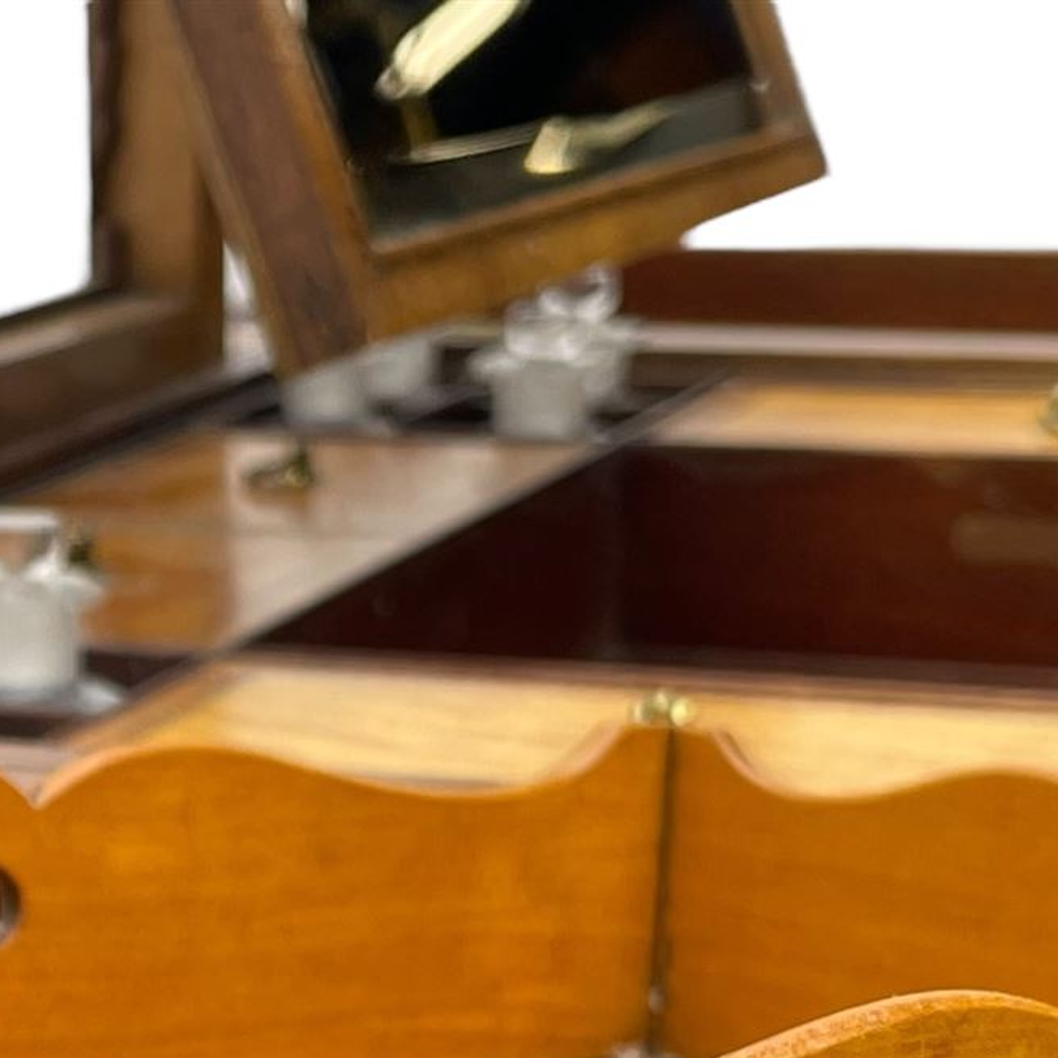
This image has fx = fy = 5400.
In camera coordinates, the glass scent bottle stopper near 15,607 has a depth of 1.071 m.
